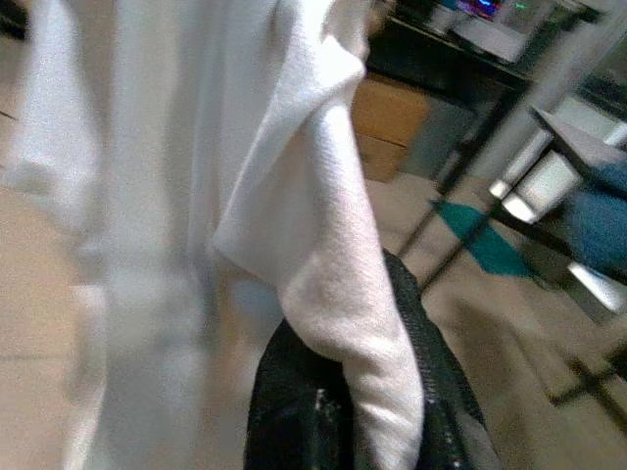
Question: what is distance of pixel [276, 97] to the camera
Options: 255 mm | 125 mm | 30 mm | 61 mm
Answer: 61 mm

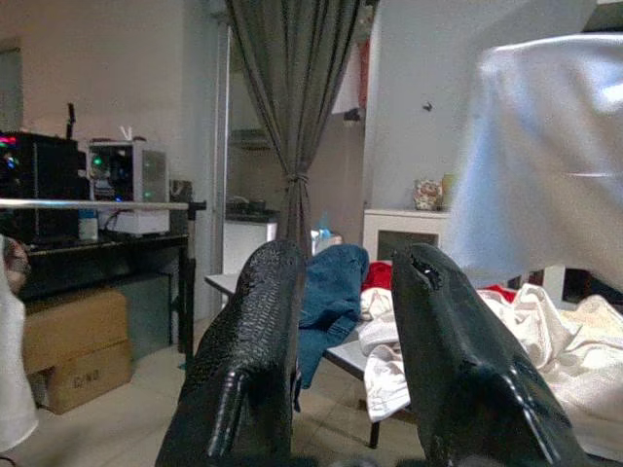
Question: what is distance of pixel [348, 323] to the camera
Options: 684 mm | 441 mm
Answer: 684 mm

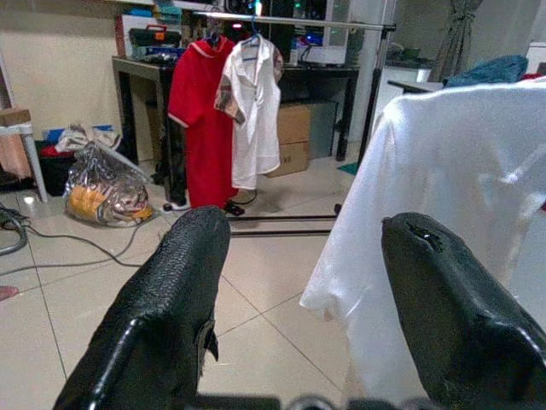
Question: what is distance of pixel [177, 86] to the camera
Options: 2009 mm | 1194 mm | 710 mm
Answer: 1194 mm

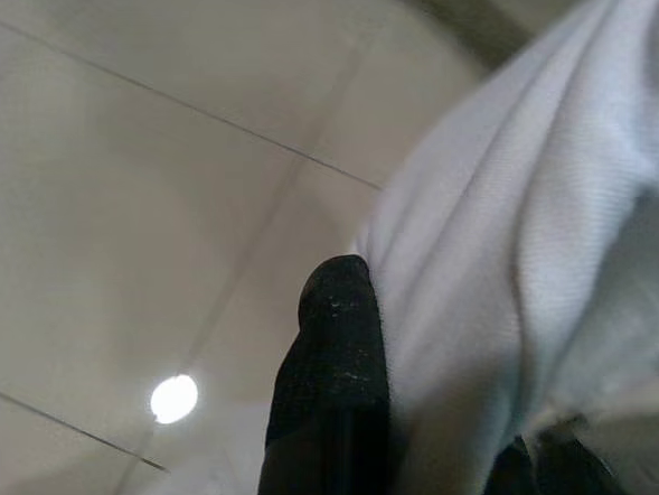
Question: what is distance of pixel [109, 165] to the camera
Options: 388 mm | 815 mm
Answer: 815 mm

